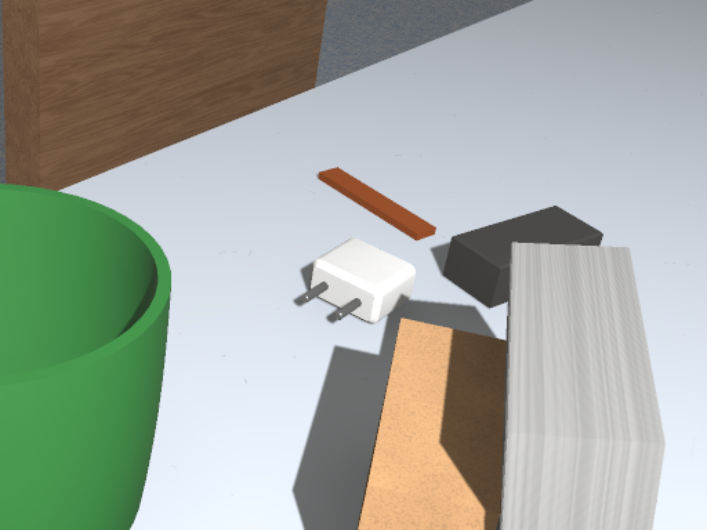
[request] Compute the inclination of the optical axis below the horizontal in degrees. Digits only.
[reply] 30
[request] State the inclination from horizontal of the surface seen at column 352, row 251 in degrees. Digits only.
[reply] 0
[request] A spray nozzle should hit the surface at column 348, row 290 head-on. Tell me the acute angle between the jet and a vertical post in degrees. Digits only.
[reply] 88
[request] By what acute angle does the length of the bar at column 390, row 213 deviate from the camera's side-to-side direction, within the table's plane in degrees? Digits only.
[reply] 47
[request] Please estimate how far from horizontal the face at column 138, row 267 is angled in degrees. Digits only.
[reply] 90
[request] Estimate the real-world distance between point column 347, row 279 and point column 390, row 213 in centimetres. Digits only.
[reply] 10
